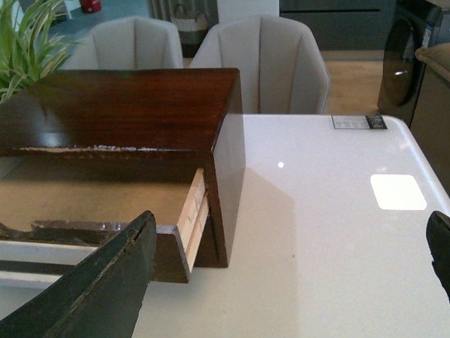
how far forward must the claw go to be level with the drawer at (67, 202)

255mm.

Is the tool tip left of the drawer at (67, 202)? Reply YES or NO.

NO.

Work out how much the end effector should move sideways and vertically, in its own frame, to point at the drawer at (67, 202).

263mm to the left, 204mm down.

